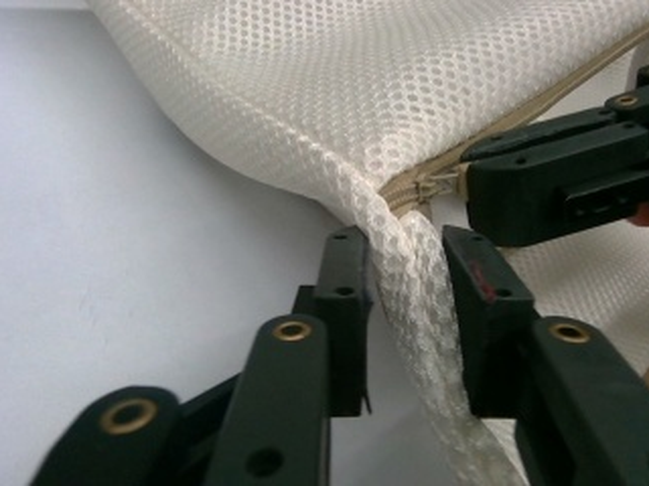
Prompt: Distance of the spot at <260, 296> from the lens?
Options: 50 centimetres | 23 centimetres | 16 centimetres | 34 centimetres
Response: 16 centimetres

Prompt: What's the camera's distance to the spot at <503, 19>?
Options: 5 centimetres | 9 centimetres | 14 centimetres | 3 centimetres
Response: 14 centimetres

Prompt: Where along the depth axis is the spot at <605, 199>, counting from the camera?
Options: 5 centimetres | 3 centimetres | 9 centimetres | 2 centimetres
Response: 9 centimetres

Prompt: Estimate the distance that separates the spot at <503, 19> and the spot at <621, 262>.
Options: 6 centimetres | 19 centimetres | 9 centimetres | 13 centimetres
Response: 13 centimetres

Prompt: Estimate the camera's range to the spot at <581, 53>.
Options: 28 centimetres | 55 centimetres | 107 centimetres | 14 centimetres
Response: 14 centimetres

